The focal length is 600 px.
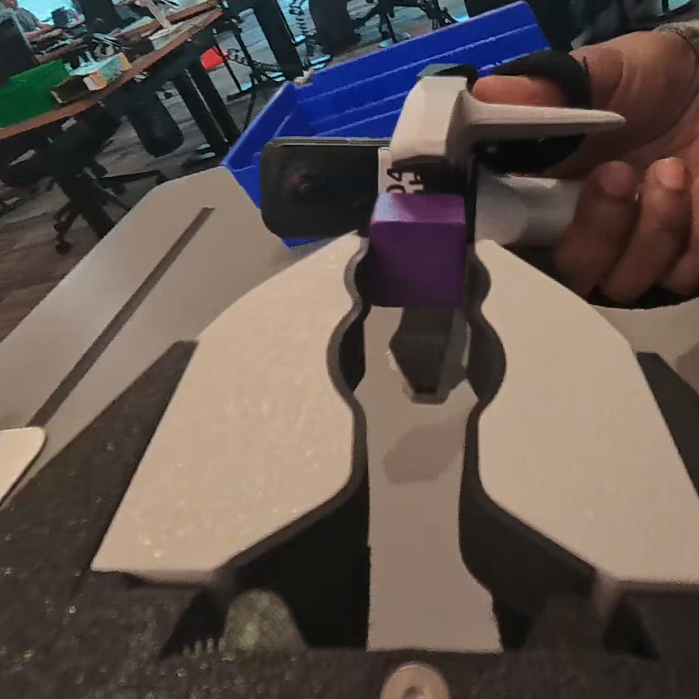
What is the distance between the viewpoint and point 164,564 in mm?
69

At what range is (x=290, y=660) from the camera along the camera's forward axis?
56 millimetres

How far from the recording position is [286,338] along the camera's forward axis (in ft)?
0.319

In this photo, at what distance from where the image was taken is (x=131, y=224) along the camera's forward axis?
0.839 metres

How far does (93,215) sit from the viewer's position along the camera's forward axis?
2.647m

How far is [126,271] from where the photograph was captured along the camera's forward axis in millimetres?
713

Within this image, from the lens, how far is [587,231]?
195 mm
